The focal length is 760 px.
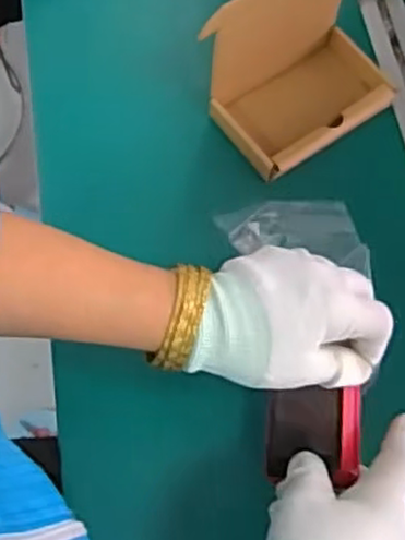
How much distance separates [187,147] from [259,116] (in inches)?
2.64

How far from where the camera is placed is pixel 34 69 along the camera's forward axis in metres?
0.677

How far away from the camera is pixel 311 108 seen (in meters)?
0.657

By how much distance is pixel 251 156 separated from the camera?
0.618 m

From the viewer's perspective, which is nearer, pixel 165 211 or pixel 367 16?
pixel 165 211

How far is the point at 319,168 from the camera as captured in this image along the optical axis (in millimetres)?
634

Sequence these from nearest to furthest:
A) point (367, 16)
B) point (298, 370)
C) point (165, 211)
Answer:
point (298, 370) → point (165, 211) → point (367, 16)

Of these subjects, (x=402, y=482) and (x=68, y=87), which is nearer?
(x=402, y=482)

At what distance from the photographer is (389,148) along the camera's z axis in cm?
65.0

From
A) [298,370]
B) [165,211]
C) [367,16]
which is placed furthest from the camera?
[367,16]

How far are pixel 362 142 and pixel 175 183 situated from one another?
0.528 feet

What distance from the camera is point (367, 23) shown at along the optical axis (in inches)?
27.98

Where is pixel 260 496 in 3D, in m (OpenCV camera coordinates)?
(0.037, 0.150, 0.538)

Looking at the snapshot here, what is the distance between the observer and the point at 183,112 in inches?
25.79

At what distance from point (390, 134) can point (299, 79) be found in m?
0.091

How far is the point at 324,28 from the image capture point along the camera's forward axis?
25.84 inches

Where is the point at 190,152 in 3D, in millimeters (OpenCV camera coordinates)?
(-10, -101, 644)

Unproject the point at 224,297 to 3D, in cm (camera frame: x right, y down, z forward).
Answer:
(1.1, 1.4, 43.2)

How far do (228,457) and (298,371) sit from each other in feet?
0.473

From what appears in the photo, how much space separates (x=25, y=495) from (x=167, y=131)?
1.299 feet

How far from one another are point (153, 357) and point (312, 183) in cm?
25.6

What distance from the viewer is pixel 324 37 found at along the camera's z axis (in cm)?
66.8

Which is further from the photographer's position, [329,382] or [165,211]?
[165,211]
